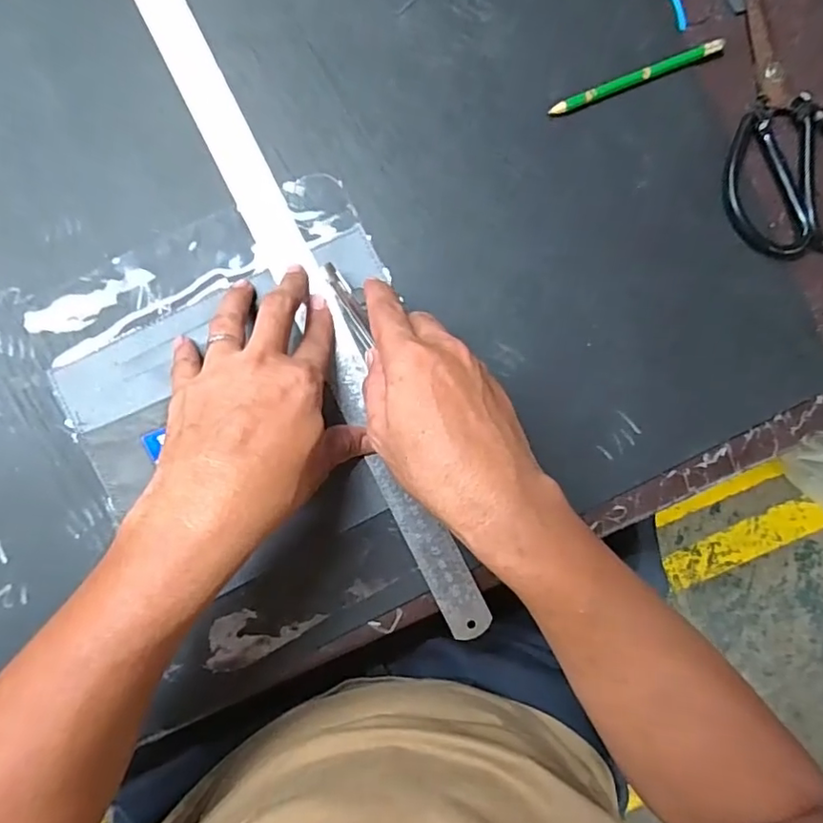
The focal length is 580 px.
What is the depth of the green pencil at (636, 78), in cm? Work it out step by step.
Edges: (547, 114), (725, 43)
Physical size across the line of sight ≈ 13.5 cm
Size in the image = √((725 - 547)² + (114 - 43)²) = 192 px
Distance = focal length · physical size / size in the image = 580 · 13.5 / 192 = 40.8 cm
